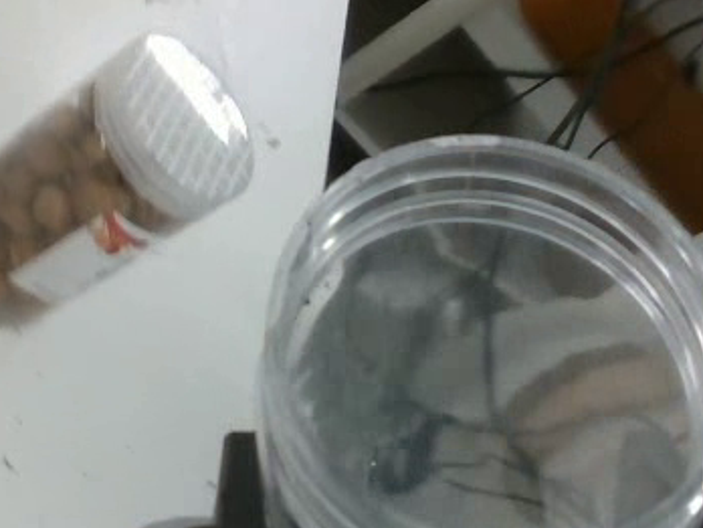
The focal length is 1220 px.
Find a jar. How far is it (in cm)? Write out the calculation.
Pixel: (142, 150)
Opposite edges: (34, 122), (137, 254)
Size in pixels = √((137 − 34)² + (254 − 122)²) = 167 px
Real size ≈ 6.0 cm
Depth = focal length × real size ÷ size in pixels = 1220 × 6.0 ÷ 167 = 43.8 cm
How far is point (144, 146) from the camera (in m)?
0.41
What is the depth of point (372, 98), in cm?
147.6
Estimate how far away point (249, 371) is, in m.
0.60
